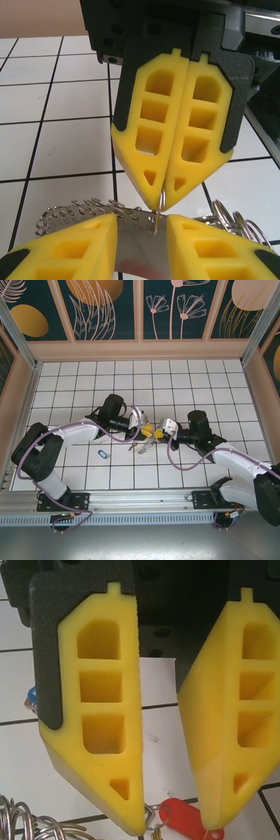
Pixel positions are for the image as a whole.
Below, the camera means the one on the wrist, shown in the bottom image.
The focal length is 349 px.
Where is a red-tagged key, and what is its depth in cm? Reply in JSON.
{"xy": [188, 823], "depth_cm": 24.4}
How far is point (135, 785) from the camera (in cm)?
9.0
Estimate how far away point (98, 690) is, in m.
0.093
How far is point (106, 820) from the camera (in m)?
0.242
